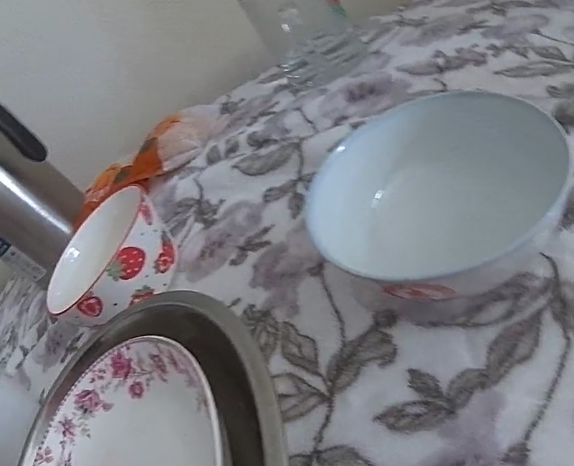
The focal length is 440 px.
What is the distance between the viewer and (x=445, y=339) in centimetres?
17.4

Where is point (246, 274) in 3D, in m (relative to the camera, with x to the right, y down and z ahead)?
(-0.026, 0.025, 0.276)

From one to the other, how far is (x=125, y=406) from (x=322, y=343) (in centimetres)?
11.9

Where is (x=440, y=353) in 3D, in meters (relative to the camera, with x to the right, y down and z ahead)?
(0.064, 0.050, 0.171)

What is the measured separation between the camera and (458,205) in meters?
0.192

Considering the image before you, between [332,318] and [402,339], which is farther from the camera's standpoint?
[332,318]

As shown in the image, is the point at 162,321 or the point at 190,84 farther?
the point at 190,84

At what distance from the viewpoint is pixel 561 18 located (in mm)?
305

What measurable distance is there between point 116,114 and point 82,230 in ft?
0.895

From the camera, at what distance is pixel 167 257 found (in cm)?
31.1

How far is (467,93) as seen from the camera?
0.642 feet

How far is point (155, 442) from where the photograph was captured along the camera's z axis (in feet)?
0.646

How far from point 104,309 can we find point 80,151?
39.5cm

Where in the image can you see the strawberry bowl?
[108,258]

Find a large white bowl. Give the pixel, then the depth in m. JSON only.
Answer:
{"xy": [438, 193], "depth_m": 0.200}

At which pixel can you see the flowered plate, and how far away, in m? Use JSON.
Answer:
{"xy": [130, 459], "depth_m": 0.201}

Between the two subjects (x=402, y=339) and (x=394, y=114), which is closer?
(x=402, y=339)

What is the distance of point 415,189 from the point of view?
207 millimetres

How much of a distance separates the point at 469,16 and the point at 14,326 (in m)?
0.643

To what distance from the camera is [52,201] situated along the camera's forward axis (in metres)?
0.468
